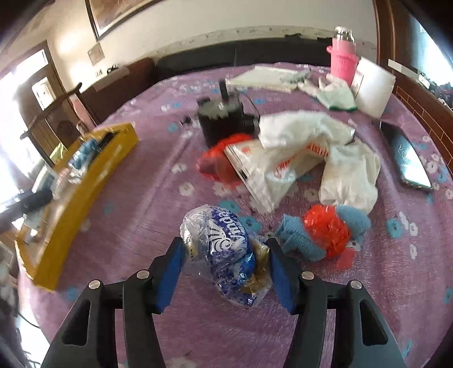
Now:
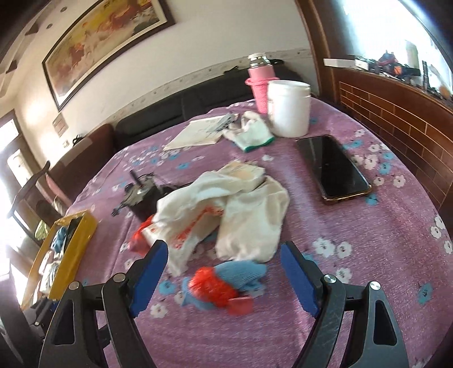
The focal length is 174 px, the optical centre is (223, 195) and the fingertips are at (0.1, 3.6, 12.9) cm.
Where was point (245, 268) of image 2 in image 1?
[360, 217]
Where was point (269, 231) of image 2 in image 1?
[371, 188]
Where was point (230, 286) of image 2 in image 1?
[350, 232]
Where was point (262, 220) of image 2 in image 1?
[365, 175]
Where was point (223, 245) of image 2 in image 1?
[332, 188]
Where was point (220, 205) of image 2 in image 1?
[326, 146]
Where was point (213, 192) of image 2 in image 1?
[326, 129]
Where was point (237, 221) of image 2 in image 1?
[346, 168]
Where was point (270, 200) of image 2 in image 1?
[368, 160]
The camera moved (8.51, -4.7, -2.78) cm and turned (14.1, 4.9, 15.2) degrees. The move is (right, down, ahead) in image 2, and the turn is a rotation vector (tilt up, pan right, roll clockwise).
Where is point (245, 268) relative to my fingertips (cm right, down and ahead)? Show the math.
Match in image 1: (360, 217)
Lens distortion: too large to triangulate
Estimated depth ≈ 13.7 cm
Right of the camera ≈ 1.8 cm
Down from the camera ≈ 6.2 cm
From the fingertips = (right, down, depth) - fingertips = (1.8, 6.2, 13.7) - (0.1, 3.6, 12.9) = (1.7, 2.6, 0.8) cm
Would the fingertips close on that exact spot? no
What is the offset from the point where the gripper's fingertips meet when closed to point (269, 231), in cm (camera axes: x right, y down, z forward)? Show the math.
Match in image 1: (371, 188)
Lens distortion: too large to triangulate
Estimated depth ≈ 16.6 cm
Right of the camera ≈ 4.6 cm
Down from the camera ≈ 3.6 cm
From the fingertips = (right, down, depth) - fingertips = (4.6, 3.6, 16.6) - (0.1, 3.6, 12.9) = (4.5, 0.0, 3.7) cm
Would the fingertips close on that exact spot? no
